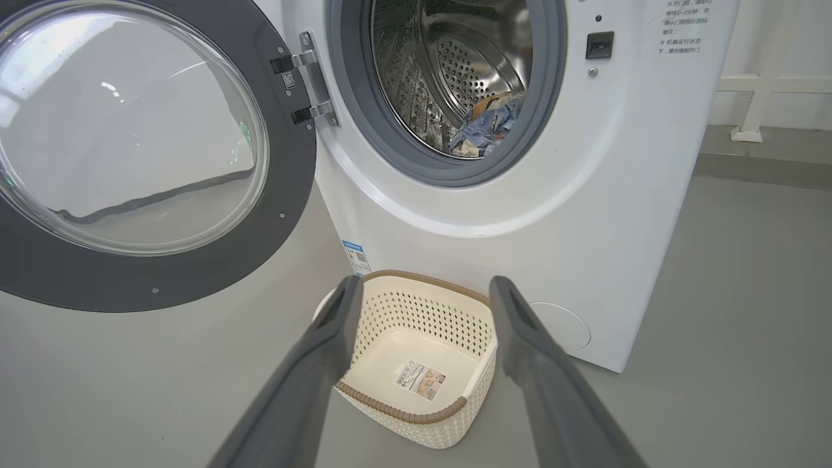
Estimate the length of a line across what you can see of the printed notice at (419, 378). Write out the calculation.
Physical size ≈ 7.1 cm
Edges: (401, 370), (439, 388)
Size in the image = √((439 − 401)² + (388 − 370)²) = 42 px
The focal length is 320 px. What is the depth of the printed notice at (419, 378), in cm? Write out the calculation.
Depth = focal length × physical size / size in the image = 320 × 7.1 / 42 = 54.1 cm
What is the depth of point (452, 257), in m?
0.516
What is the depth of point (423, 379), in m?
0.521
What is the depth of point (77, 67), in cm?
29.4
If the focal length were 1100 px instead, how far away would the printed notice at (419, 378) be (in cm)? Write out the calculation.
Depth = focal length × physical size / size in the image = 1100 × 7.1 / 42 = 186.0 cm
